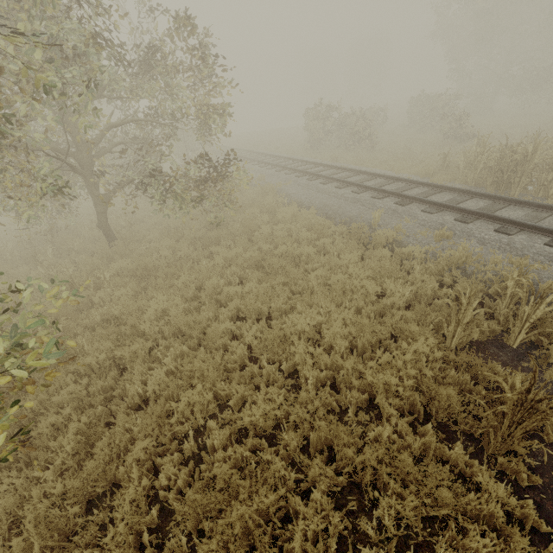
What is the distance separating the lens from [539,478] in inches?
123

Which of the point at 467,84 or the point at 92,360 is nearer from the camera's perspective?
the point at 92,360

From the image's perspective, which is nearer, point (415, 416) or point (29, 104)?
point (415, 416)

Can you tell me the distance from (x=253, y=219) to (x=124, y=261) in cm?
462

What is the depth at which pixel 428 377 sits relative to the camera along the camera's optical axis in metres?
4.15

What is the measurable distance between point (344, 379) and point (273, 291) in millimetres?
2781

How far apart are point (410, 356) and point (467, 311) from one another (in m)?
1.14

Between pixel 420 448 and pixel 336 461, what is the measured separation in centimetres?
111

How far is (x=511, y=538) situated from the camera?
2719mm

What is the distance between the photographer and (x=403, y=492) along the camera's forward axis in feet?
9.90

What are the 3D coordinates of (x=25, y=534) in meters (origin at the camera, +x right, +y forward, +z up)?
(-2.64, 2.91, -2.71)

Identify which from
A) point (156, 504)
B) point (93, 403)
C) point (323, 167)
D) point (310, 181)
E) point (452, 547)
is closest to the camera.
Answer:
point (452, 547)

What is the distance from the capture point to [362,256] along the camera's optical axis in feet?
26.3

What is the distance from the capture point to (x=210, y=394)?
13.6ft

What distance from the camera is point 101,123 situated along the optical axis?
73.9 ft

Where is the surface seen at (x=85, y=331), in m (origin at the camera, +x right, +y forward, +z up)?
(-4.30, 6.21, -1.23)

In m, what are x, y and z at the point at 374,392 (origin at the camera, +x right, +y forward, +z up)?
(1.43, 4.04, -1.70)

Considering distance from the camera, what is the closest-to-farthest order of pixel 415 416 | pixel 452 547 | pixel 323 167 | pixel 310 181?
pixel 452 547 → pixel 415 416 → pixel 310 181 → pixel 323 167

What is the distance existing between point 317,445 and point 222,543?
1.50m

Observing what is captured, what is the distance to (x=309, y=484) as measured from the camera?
3.36 metres

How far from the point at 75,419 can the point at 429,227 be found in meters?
8.95

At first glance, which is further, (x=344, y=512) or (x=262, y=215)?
(x=262, y=215)

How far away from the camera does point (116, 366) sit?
5.35 meters
